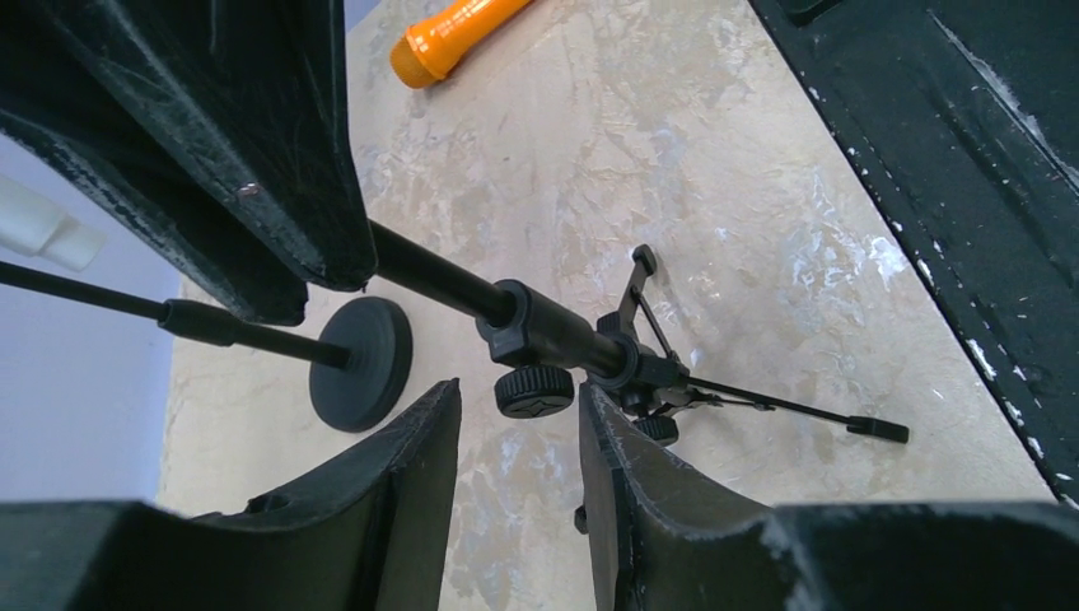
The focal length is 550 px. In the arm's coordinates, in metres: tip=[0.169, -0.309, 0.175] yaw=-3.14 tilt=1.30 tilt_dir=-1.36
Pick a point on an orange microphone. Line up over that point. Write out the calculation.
Orange microphone: at (439, 38)
Spot straight below the gripper: (518, 400)
Gap right in the picture ≈ -0.178 m
Gap up in the picture ≈ 0.348 m
Picture right, in the arm's axes = (cos(yaw), sin(yaw)) = (cos(-3.14), sin(-3.14)) = (-1.000, -0.002)
Picture up, in the arm's axes = (-sin(yaw), cos(yaw)) = (0.002, -1.000)
Move = gap right * picture right + gap up * picture up = -0.178 * (-1.000, -0.002) + 0.348 * (0.002, -1.000) = (0.179, -0.348) m
New position = tip + move = (0.169, -0.309) + (0.179, -0.348) = (0.348, -0.657) m
Distance to move = sqrt(0.179^2 + (-0.348)^2) = 0.391 m
Already lined up (within 0.02 m)? 0.391 >= 0.02, so no
